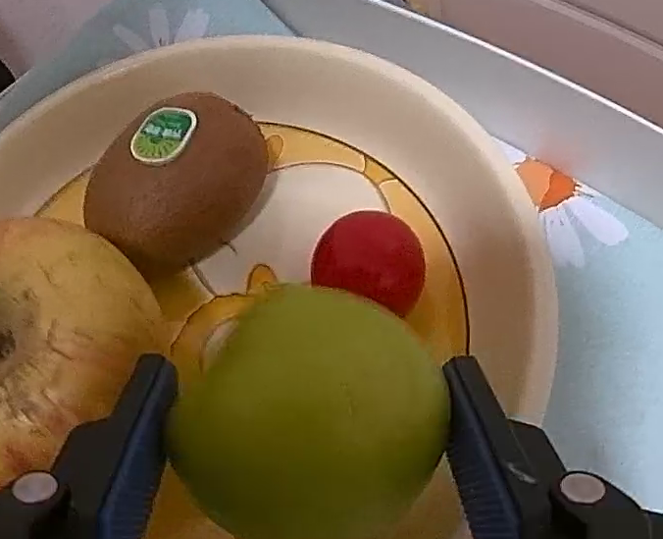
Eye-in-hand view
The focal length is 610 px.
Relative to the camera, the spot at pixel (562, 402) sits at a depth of 0.16 meters.
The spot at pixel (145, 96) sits 0.21 meters from the camera.
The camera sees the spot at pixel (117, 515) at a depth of 0.08 meters.
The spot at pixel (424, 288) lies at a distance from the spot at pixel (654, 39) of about 1.08 meters.
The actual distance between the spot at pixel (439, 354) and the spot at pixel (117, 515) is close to 0.11 meters.
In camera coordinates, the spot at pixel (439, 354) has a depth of 0.16 meters.
